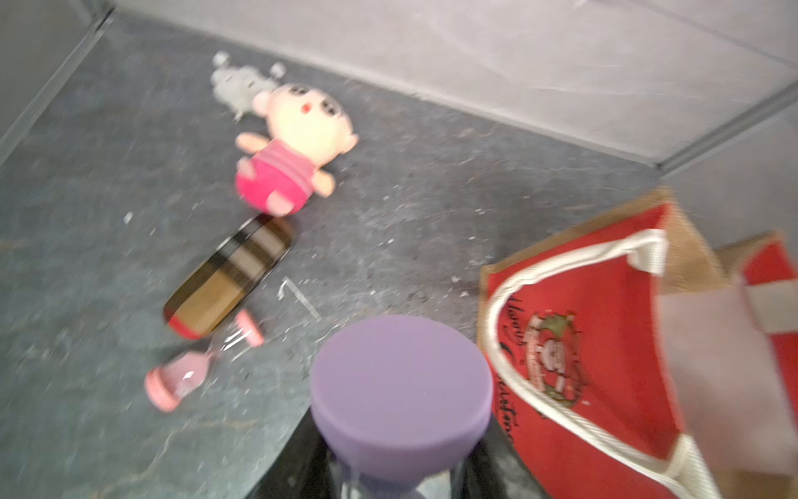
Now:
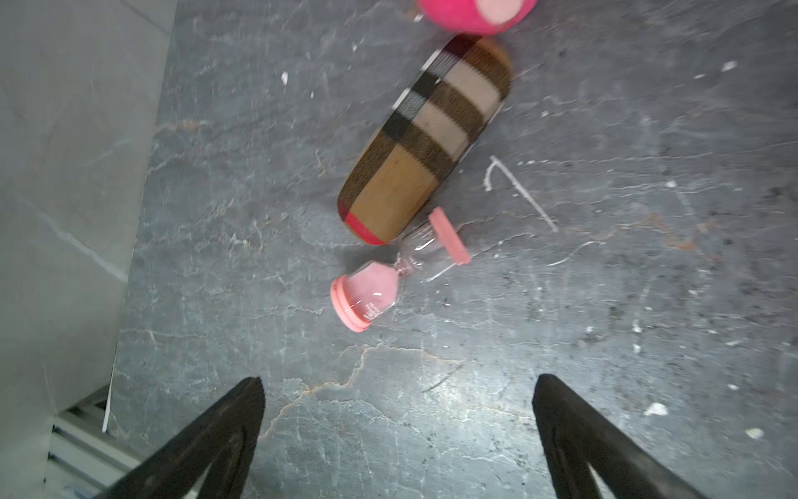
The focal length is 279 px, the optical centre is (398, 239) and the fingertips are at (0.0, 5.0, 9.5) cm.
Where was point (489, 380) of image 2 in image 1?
[275, 430]
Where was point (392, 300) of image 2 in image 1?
[201, 380]
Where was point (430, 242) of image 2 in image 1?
[236, 335]
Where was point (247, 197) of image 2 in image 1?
[60, 310]
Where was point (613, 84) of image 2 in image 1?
[346, 244]
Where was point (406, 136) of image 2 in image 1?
[223, 267]
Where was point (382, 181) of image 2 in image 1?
[202, 294]
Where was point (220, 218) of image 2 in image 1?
[16, 332]
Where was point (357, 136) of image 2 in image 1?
[188, 263]
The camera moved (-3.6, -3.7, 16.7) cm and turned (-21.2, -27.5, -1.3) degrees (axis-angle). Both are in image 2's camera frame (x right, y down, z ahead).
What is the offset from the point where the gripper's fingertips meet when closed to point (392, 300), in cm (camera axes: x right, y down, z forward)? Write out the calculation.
Same point in image 1: (201, 380)
Lens distortion: small, but non-square pixels can throw off triangulation
Depth ≈ 20.8 cm
Right of the camera ≈ -0.5 cm
Down from the camera ≈ 4.3 cm
From the fingertips = (right, down, depth) − fingertips = (-0.5, 4.3, 20.8) − (0.0, 5.0, 9.5) = (-0.5, -0.7, 11.3) cm
Between the fingers? no
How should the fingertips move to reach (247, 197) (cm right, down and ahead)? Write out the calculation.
Same point in image 1: (60, 310)
Lens distortion: small
Corrected for the turn = (60, 310) rotated by (21.2, 27.5, 1.3) degrees = (282, 194)
Disparity in x = 282 − 247 = 35 px
Pixels from centre = 282 − 398 = -116 px
Depth = (focal length × move right − pixels from centre × move ahead) / disparity = (279 × (-3.6) − (-116) × 16.7) / 35 = (-1004.4 − (-1937.2)) / 35 = 932.8 / 35 = 26.7 cm
Right of the camera ≈ -14.4 cm
Down from the camera ≈ -3.8 cm
From the fingertips = (right, down, depth) − fingertips = (-14.4, -3.8, 26.7) − (0.0, 5.0, 9.5) = (-14.4, -8.8, 17.2) cm
Between the fingers? no
